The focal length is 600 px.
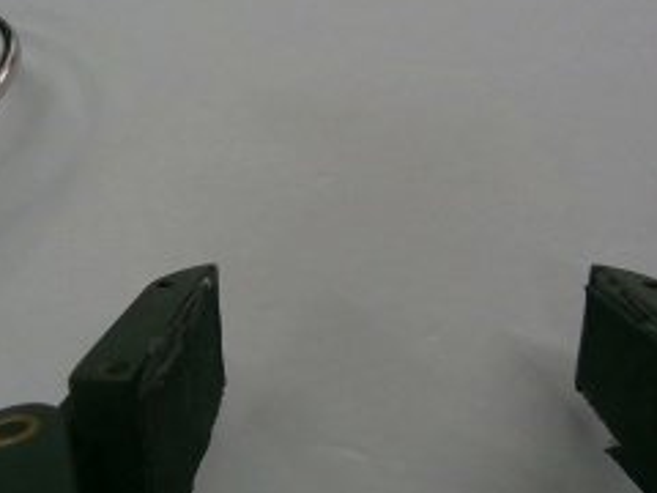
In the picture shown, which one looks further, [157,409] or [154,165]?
[154,165]

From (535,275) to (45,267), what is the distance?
0.105 metres

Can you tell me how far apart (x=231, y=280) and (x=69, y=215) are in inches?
1.68

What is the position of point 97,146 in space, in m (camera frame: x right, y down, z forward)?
(-0.056, -0.024, 0.148)

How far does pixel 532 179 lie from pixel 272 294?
65mm

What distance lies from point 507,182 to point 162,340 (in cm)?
9.2

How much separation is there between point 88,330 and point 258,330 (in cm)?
3.5

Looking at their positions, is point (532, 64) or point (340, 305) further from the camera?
point (532, 64)

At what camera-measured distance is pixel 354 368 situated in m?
0.115

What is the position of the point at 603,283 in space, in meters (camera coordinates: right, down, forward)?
(0.041, 0.005, 0.086)

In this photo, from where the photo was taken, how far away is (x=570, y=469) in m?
0.102

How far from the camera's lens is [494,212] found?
0.431ft

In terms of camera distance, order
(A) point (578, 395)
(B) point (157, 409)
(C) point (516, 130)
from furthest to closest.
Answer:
(C) point (516, 130)
(A) point (578, 395)
(B) point (157, 409)

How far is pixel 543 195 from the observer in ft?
0.437

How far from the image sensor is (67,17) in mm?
174

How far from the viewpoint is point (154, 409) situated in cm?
6.7

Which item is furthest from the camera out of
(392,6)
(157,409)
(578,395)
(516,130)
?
(392,6)

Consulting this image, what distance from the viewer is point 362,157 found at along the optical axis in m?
0.142

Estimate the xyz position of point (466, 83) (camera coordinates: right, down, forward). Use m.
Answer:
(0.035, -0.041, 0.152)

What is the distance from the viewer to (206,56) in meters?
0.162

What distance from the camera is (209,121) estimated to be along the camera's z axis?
0.150m

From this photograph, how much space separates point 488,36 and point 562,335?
0.285ft

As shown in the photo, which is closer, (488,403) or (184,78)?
(488,403)
